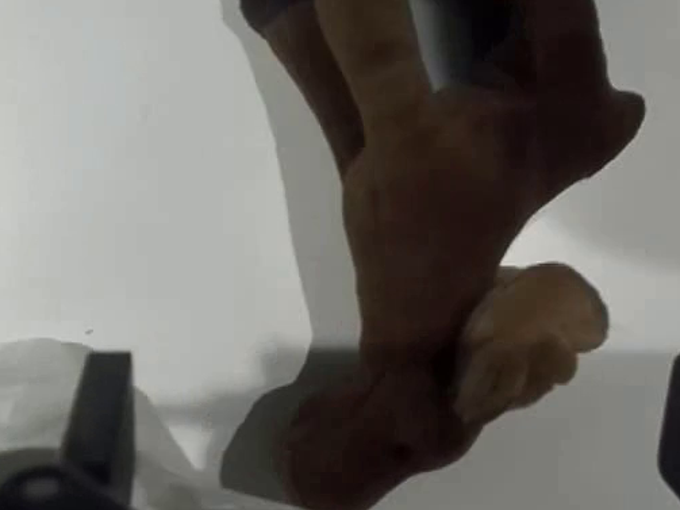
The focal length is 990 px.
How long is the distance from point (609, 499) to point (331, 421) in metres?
0.12

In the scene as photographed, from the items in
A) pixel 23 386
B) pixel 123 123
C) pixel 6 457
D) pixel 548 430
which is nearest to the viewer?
pixel 6 457

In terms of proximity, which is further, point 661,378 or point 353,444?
point 661,378

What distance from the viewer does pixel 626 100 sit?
34.8cm

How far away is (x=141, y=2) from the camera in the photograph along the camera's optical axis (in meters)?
0.34

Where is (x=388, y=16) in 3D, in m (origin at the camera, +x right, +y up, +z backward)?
(0.014, 0.074, -0.312)

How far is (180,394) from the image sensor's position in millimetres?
343

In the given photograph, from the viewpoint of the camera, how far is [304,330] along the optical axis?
0.35 meters

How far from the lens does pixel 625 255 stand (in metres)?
0.39

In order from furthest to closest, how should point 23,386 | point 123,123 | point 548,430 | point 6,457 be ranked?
point 548,430
point 123,123
point 23,386
point 6,457

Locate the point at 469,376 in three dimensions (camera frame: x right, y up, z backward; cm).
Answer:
(3.9, -3.7, -30.9)

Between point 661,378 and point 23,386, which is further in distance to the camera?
point 661,378

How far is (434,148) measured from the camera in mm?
314

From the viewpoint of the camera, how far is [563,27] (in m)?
0.33

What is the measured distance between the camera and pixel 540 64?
328 mm

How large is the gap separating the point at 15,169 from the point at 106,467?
23.0 centimetres

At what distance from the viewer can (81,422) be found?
0.13 metres

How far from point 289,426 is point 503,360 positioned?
0.07 m

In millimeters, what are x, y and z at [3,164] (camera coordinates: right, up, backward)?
(-115, 31, -329)

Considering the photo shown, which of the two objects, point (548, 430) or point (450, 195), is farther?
point (548, 430)

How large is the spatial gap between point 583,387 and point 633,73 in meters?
0.12

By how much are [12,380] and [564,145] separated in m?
0.20

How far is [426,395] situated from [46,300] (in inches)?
5.17
